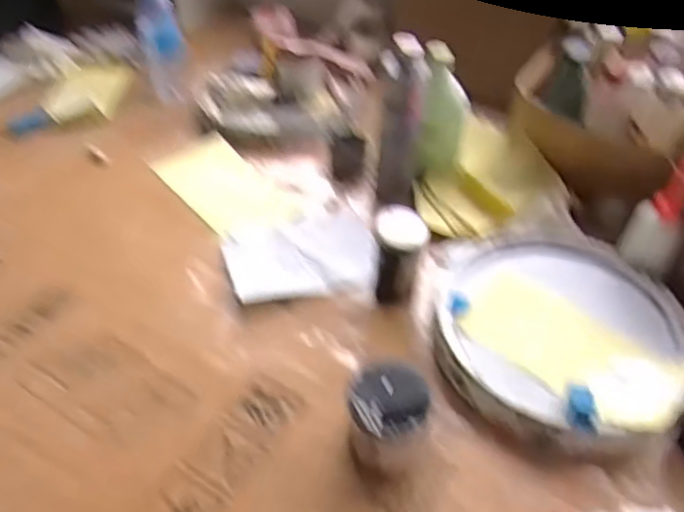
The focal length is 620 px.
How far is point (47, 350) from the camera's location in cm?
73.1

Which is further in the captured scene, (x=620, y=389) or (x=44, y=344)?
(x=44, y=344)

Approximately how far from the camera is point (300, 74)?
1160 millimetres

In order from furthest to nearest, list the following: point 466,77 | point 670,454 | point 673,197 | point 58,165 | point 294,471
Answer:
1. point 466,77
2. point 58,165
3. point 673,197
4. point 670,454
5. point 294,471

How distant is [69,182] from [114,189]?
0.213ft

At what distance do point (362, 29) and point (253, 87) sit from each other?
0.271 metres

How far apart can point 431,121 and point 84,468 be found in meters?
0.634

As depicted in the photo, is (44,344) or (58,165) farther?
(58,165)

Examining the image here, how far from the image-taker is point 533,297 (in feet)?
2.548

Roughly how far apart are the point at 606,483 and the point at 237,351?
0.418 metres

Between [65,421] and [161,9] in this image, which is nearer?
[65,421]

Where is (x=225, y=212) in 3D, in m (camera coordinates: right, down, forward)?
(-0.169, -0.063, 0.908)

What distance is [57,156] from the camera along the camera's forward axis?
3.293 ft

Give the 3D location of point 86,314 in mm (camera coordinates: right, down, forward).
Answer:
(-311, 72, 759)

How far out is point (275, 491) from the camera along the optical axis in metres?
0.613

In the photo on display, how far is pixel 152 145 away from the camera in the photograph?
3.464ft

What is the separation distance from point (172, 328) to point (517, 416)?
407mm

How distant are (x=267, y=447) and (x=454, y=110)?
55.0 centimetres

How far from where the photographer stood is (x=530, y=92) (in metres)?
0.976

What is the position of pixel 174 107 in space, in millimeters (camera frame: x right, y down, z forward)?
(-309, -274, 1153)

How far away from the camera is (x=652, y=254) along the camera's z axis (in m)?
0.821

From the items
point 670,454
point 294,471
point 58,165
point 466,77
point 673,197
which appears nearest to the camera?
point 294,471

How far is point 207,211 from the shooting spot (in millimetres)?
905
